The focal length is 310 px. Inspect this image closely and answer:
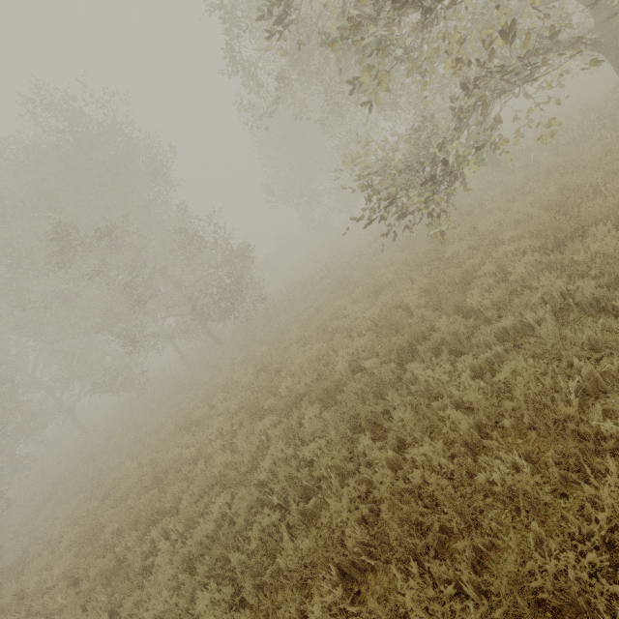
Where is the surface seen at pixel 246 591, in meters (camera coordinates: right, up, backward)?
(-0.83, -3.69, -4.05)

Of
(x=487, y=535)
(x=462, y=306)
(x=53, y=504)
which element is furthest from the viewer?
(x=53, y=504)

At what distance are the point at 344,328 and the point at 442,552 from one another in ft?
20.0

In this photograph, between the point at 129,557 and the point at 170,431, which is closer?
the point at 129,557

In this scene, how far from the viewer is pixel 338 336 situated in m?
8.52

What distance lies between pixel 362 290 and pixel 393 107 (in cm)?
674

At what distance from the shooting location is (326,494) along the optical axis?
15.1 ft

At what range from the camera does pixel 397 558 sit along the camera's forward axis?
3.19 m

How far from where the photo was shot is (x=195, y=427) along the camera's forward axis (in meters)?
10.4

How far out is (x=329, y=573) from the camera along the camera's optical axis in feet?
11.4

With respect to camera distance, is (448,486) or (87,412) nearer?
(448,486)

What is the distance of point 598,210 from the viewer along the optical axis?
5.06 m

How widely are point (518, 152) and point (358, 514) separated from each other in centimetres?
1294

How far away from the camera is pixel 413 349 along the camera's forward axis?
21.1 feet

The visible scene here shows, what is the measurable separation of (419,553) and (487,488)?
1.00 m

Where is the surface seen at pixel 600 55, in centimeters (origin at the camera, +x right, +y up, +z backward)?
(971, 848, -1034)

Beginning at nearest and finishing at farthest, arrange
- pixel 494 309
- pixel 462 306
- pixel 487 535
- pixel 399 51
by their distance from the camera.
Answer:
pixel 487 535 < pixel 399 51 < pixel 494 309 < pixel 462 306

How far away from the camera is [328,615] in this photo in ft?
9.43

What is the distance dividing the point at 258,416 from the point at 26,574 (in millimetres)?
7151

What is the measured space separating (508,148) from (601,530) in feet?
47.5

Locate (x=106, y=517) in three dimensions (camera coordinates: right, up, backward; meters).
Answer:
(-5.40, -5.55, -8.24)

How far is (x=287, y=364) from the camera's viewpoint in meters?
9.42

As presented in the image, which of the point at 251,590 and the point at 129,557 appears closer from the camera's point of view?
the point at 251,590
